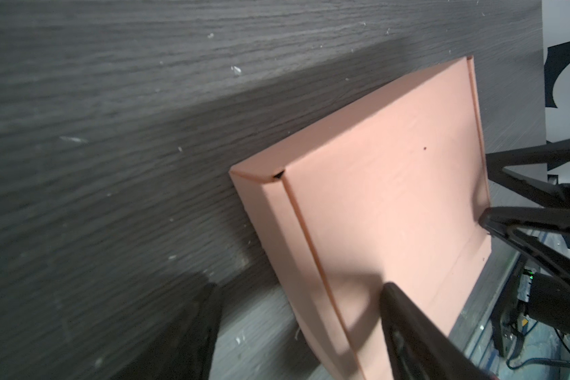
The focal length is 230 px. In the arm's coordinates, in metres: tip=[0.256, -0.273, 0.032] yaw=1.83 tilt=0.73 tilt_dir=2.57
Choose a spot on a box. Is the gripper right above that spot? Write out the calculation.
Box: at (369, 203)
Going straight down, the gripper lands at: (295, 299)
Error right in the picture ≈ 0.020 m
Error up in the picture ≈ 0.038 m
Picture right, in the arm's axes = (cos(yaw), sin(yaw)) = (cos(1.83), sin(1.83)) = (-0.256, 0.967)
Picture up, in the arm's axes = (-sin(yaw), cos(yaw)) = (-0.967, -0.256)
Move = error right * picture right + error up * picture up = 0.020 * (-0.256, 0.967) + 0.038 * (-0.967, -0.256) = (-0.042, 0.010) m
Goal = tip + move = (0.256, -0.273) + (-0.042, 0.010) = (0.214, -0.263) m
Length of the move = sqrt((-0.042)^2 + 0.010^2) = 0.043 m
Lined up (within 0.02 m)? 0.043 >= 0.02, so no
